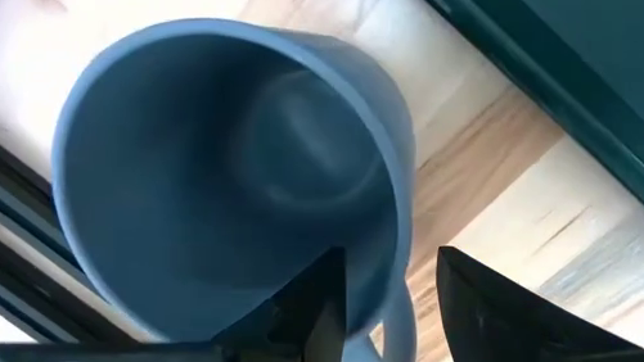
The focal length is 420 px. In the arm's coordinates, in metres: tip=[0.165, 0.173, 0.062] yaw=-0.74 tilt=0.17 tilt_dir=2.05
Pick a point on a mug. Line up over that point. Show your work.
Mug: pixel (233, 149)
Where the gripper would land: (410, 185)
Error right in the picture: about -0.074 m
Error up in the picture: about 0.019 m
Picture right, in the arm's axes = (cos(yaw), sin(yaw)) = (cos(-0.74), sin(-0.74)) = (0.738, -0.674)
Picture up, in the arm's axes = (-sin(yaw), cos(yaw)) = (0.674, 0.738)
Move = error right * picture right + error up * picture up = -0.074 * (0.738, -0.674) + 0.019 * (0.674, 0.738) = (-0.042, 0.064) m
Target = tip + move = (0.165, 0.173) + (-0.042, 0.064) = (0.123, 0.237) m
Length of the move = sqrt((-0.042)^2 + 0.064^2) = 0.077 m
Lined up before the move (within 0.02 m)? 0.077 >= 0.02, so no
